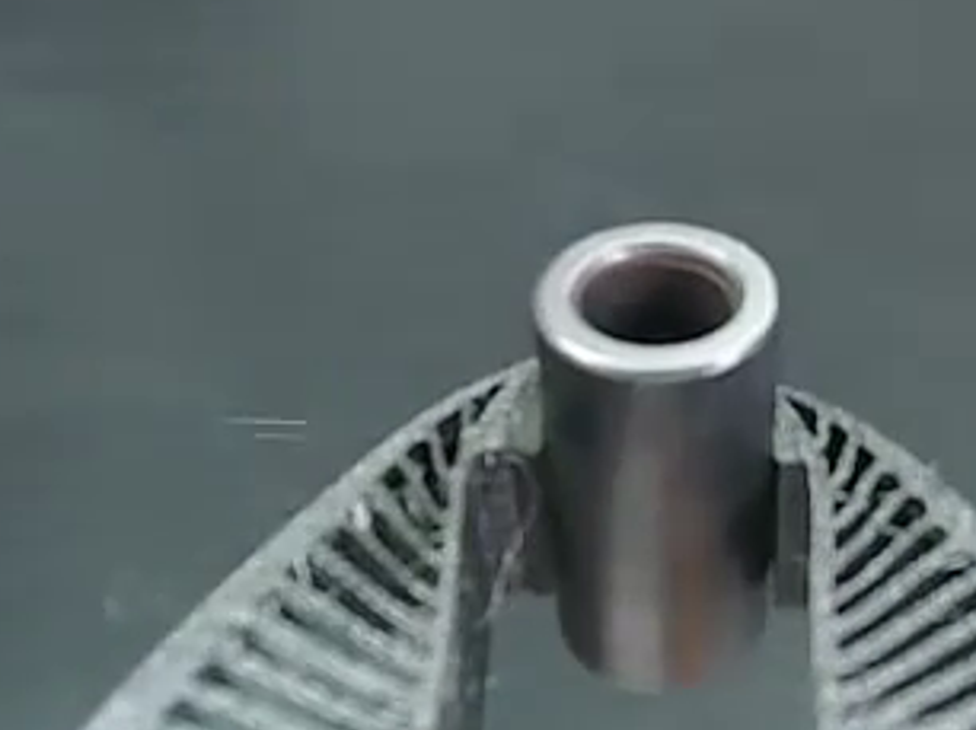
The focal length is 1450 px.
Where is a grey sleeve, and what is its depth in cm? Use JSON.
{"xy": [649, 425], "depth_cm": 11.3}
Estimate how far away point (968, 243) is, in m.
0.271
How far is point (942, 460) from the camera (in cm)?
24.8
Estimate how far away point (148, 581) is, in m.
0.207
